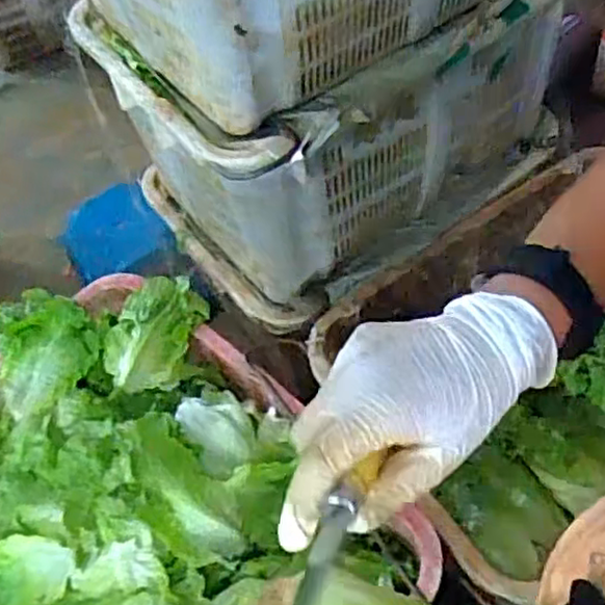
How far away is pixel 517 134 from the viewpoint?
1102 mm

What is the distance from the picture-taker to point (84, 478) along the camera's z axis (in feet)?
2.641

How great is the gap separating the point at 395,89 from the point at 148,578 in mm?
613

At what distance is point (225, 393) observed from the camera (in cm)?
101.6

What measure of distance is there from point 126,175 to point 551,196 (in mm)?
1119

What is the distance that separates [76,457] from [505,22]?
761mm

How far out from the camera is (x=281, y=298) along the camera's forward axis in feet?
3.407

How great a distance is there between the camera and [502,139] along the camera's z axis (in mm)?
1067

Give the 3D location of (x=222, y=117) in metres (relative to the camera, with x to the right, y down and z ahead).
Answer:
(-0.088, -0.211, 0.760)

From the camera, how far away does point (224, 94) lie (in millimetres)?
731

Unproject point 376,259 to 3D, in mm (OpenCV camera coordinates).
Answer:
(119, -72, 1063)

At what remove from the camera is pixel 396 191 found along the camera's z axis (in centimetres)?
99.2

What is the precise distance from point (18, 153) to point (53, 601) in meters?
1.459

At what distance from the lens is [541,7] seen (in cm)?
90.0

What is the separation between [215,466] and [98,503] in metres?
0.148

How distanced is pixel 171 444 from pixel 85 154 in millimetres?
1125

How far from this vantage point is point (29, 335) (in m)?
0.992

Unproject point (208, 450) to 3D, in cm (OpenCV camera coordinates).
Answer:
(-11.4, 17.8, 87.8)
